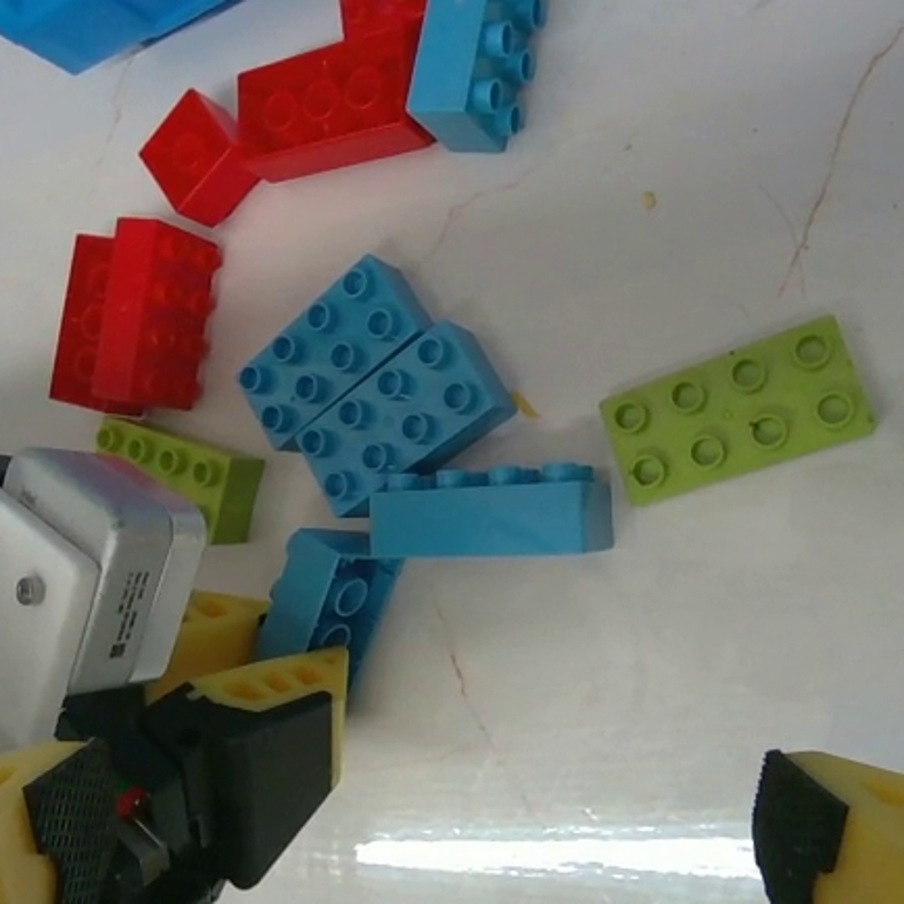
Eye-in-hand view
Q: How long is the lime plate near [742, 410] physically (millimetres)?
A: My estimate is 63 millimetres.
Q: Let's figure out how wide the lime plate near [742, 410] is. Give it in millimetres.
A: About 31 millimetres across.
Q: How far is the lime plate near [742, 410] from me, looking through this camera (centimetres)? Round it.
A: The camera is 21 centimetres from the lime plate near [742, 410].
